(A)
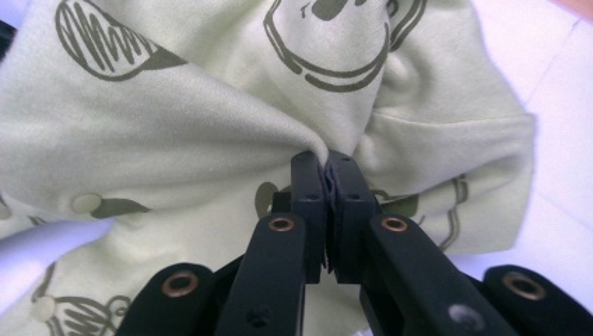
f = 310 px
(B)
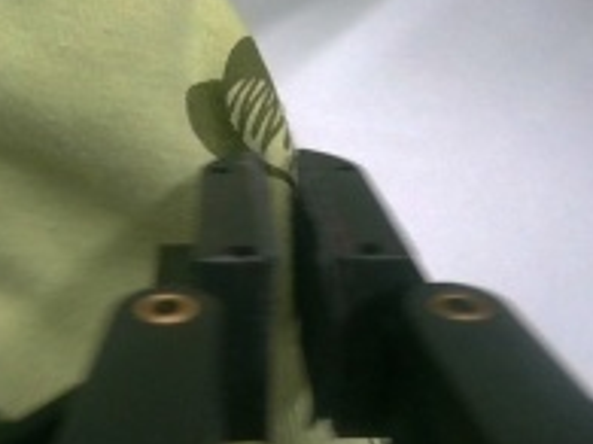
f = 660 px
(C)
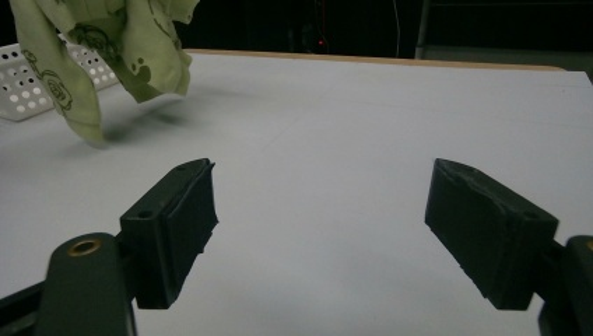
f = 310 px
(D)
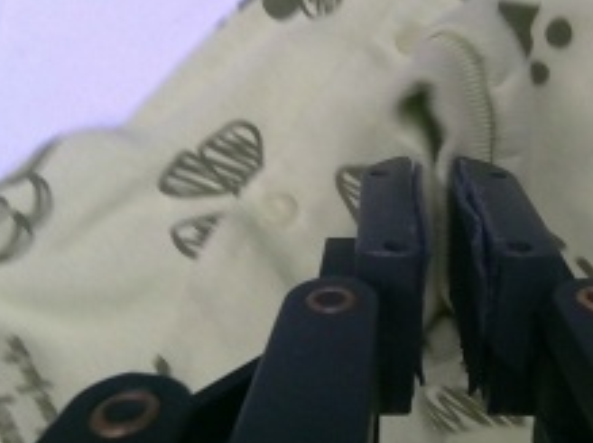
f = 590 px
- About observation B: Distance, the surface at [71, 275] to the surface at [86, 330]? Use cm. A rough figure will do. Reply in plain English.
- Straight-line distance, the surface at [71, 275] to the surface at [86, 330]: 1 centimetre.
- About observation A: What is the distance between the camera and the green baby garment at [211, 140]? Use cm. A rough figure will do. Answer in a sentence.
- The estimated depth of the green baby garment at [211, 140] from the camera is 11 centimetres.
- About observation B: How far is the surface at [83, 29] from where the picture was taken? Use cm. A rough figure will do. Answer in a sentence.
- The z-distance from the camera to the surface at [83, 29] is 10 centimetres.
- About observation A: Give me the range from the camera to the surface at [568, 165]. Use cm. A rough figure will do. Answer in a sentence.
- The surface at [568, 165] has a depth from the camera of 17 centimetres.
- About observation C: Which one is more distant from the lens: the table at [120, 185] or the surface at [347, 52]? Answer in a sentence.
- In terms of distance to the camera, between the table at [120, 185] and the surface at [347, 52] the larger belongs to the surface at [347, 52].
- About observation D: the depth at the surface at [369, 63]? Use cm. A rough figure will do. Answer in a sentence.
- From the lens, the surface at [369, 63] is about 16 centimetres away.
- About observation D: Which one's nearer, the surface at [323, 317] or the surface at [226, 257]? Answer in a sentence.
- Between the surface at [323, 317] and the surface at [226, 257], the lens is nearest to the surface at [323, 317].
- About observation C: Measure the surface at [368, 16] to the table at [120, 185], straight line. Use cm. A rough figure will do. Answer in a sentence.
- Measured in 3D, the distance from the surface at [368, 16] to the table at [120, 185] is 176 centimetres.
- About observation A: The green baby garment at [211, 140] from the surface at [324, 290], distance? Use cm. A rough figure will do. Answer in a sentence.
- The actual distance between the green baby garment at [211, 140] and the surface at [324, 290] is close to 7 centimetres.
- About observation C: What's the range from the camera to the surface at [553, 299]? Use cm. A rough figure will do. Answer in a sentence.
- Relative to the camera, the surface at [553, 299] sits at a depth of 6 centimetres.
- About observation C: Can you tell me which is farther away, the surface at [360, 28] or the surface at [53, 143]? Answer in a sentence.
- For the surface at [360, 28] versus the surface at [53, 143], the deeper object is the surface at [360, 28].
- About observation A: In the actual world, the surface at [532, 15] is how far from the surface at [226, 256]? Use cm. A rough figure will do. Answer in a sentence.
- The distance separating the surface at [532, 15] and the surface at [226, 256] is roughly 26 centimetres.
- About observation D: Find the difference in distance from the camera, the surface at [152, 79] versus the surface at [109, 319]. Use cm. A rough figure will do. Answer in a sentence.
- The surface at [152, 79] is farther from the camera than the surface at [109, 319] by 3 centimetres.
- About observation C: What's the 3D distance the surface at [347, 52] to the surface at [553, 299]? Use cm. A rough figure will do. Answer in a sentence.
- Measured point to point, the surface at [347, 52] and the surface at [553, 299] are 203 centimetres apart.
